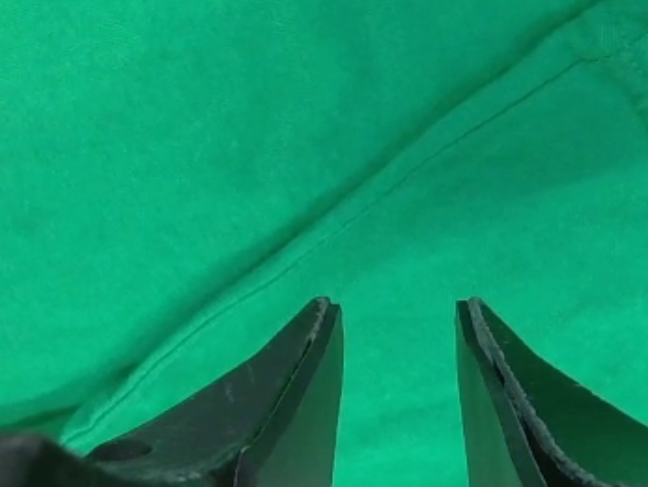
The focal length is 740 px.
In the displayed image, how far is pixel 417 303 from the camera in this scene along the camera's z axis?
0.639ft

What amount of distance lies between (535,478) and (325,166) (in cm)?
11.9

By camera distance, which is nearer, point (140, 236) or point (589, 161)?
point (589, 161)

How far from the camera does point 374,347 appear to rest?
0.206m

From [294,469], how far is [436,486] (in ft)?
0.521

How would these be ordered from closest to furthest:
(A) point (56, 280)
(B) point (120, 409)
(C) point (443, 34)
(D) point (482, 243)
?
(C) point (443, 34) < (D) point (482, 243) < (A) point (56, 280) < (B) point (120, 409)

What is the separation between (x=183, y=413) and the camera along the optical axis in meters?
0.090

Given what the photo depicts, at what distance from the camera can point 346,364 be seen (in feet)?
0.694

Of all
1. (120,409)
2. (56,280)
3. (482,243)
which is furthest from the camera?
(120,409)

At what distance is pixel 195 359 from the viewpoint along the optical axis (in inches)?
8.69

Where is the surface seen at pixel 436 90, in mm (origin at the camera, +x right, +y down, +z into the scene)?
(25, -34, 160)

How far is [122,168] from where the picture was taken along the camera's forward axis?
18.7 centimetres

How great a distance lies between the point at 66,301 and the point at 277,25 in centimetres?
10.7

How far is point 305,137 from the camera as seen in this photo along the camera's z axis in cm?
17.3

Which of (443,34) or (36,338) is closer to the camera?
(443,34)

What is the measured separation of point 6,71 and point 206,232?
59 millimetres

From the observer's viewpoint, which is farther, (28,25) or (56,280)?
(56,280)

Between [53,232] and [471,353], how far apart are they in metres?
0.128

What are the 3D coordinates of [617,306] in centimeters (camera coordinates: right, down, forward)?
(7.6, 1.6, 18.4)

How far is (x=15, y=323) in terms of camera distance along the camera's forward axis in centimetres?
22.6

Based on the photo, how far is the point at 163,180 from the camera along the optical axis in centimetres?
18.7

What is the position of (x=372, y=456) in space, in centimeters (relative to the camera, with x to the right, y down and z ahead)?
(1.6, 6.7, 23.2)

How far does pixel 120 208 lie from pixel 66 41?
0.044 metres
